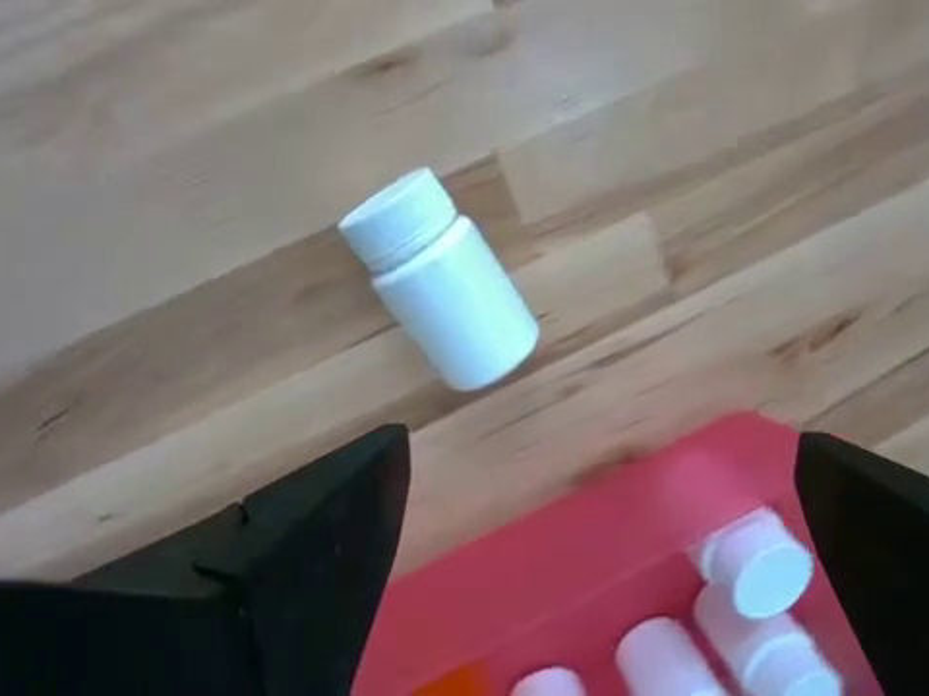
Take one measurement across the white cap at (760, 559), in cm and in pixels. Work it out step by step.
Actual size ≈ 3.3 cm
Endpoints: (727, 589), (790, 534)
Apparent size = √((790 - 727)² + (589 - 534)²) = 84 px
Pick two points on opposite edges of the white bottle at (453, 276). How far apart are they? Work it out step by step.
Actual size ≈ 3.9 cm
Endpoints: (393, 314), (493, 251)
Apparent size = √((493 - 393)² + (314 - 251)²) = 118 px
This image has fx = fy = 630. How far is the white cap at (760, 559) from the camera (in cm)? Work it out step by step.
Depth = focal length × actual size / apparent size = 630 × 3.3 / 84 = 24.8 cm
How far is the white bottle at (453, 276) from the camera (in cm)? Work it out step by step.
Depth = focal length × actual size / apparent size = 630 × 3.9 / 118 = 20.8 cm
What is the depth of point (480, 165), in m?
0.229
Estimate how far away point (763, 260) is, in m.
0.280
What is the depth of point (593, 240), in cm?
25.2
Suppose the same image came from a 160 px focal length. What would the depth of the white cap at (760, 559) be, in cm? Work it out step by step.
Depth = focal length × actual size / apparent size = 160 × 3.3 / 84 = 6.3 cm
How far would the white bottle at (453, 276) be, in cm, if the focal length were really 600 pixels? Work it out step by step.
Depth = focal length × actual size / apparent size = 600 × 3.9 / 118 = 19.8 cm
